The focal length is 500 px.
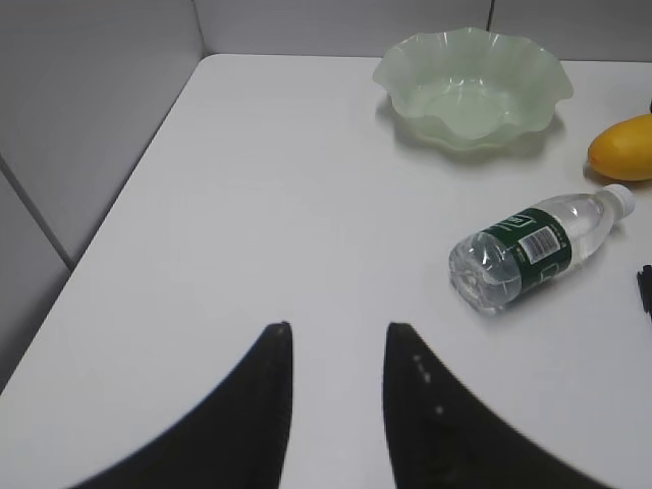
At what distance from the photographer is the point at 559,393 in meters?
0.36

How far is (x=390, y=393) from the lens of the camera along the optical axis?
0.354 ft

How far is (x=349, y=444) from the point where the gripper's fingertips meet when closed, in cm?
25.3

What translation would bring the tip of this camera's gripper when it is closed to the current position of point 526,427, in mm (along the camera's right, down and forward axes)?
(135, 106, 227)

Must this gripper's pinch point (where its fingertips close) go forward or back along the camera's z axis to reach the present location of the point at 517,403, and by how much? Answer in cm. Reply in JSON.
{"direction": "forward", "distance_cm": 23.8}

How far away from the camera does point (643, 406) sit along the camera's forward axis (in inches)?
13.90

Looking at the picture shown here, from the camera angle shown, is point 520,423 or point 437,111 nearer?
point 520,423

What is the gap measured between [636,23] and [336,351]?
565 millimetres

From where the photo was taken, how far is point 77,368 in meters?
0.39

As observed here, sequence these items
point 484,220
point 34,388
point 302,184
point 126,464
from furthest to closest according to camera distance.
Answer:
point 302,184 > point 484,220 > point 34,388 > point 126,464

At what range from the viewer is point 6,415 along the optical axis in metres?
0.37

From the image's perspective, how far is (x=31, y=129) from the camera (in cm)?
40.0

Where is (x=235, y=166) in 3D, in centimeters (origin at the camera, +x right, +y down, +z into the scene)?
(-9.9, -6.6, 54.9)

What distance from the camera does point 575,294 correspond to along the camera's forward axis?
418 mm

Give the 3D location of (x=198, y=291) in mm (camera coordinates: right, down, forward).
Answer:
(-111, 56, 437)

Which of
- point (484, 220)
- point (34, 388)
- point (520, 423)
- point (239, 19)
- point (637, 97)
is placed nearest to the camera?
point (520, 423)

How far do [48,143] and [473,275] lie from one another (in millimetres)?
365

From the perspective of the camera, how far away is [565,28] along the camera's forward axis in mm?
643

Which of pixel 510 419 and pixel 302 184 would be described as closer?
pixel 510 419

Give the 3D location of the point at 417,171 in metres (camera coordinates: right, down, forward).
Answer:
(0.097, -0.059, 0.531)

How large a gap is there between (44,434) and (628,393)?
416 mm

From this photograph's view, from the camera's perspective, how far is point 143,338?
1.337 feet

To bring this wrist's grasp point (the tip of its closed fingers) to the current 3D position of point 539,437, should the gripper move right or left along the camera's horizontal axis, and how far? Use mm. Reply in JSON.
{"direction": "right", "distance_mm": 142}

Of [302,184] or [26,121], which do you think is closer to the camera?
[26,121]

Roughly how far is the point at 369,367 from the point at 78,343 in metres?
0.23

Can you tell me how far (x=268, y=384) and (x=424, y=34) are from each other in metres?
0.62

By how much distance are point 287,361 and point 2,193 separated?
36.7 centimetres
